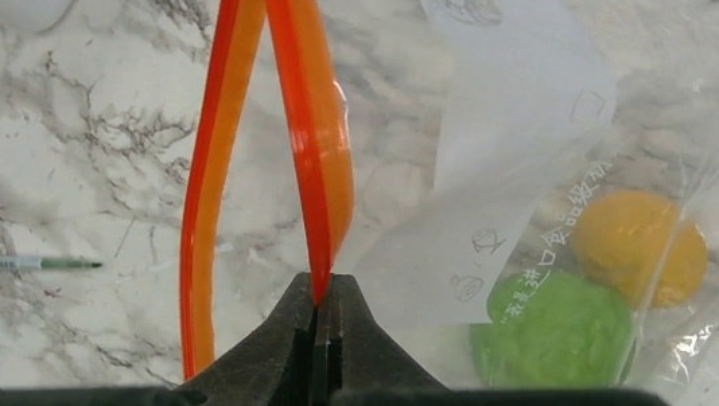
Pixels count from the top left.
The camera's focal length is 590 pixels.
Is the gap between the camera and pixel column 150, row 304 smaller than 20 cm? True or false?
False
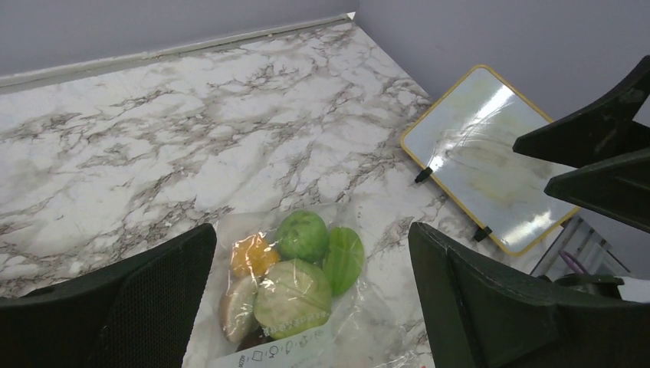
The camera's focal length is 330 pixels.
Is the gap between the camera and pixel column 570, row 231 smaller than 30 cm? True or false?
False
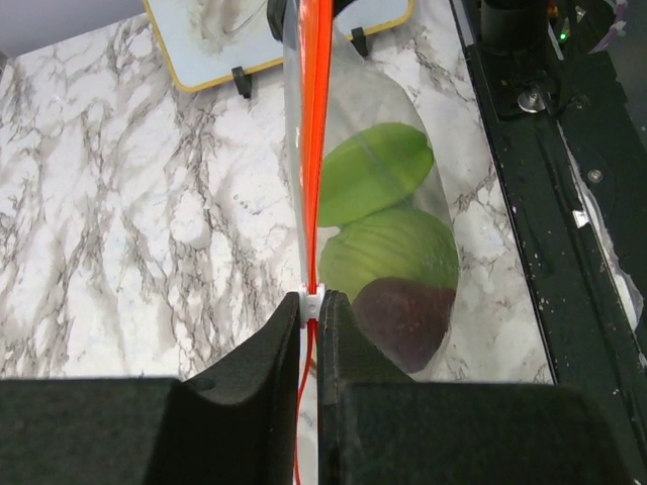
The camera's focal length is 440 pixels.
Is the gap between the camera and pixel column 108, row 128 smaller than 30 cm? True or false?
False
